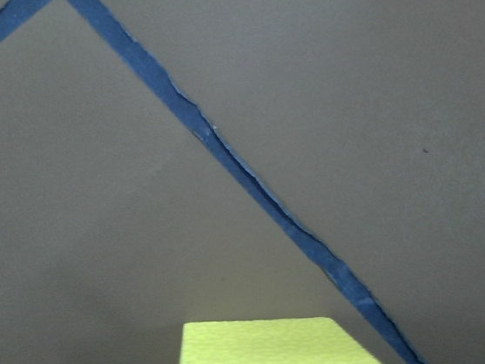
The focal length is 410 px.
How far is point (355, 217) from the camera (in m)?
0.169
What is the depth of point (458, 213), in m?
0.175
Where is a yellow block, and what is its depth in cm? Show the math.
Position in the image: (307, 359)
Edge pixels: (180, 359), (375, 359)
Size in the image = 375 - 180 = 195 px
Actual size ≈ 5.7 cm
Distance from the camera = focal length × actual size / size in the image = 410 × 5.7 / 195 = 12.0 cm
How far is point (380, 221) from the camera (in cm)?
17.0
